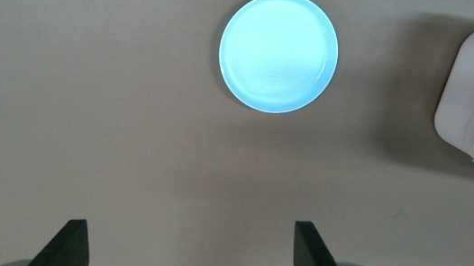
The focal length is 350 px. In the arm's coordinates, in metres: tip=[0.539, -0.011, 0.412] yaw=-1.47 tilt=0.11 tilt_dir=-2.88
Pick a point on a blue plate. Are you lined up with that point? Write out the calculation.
Blue plate: pixel (278, 44)
Where the gripper would land: (201, 96)
Offset right in the image: about 0.124 m
Offset up in the image: about 0.083 m
Image right, in the arm's axes = (cos(yaw), sin(yaw)) = (cos(-1.47), sin(-1.47)) = (0.101, -0.995)
Image up, in the arm's axes = (-sin(yaw), cos(yaw)) = (0.995, 0.101)
Move = offset right * image right + offset up * image up = 0.124 * (0.101, -0.995) + 0.083 * (0.995, 0.101) = (0.095, -0.115) m
Target = tip + move = (0.539, -0.011) + (0.095, -0.115) = (0.634, -0.126) m
Distance to move = sqrt(0.095^2 + (-0.115)^2) = 0.149 m
Lined up (within 0.02 m)? 0.149 >= 0.02, so no
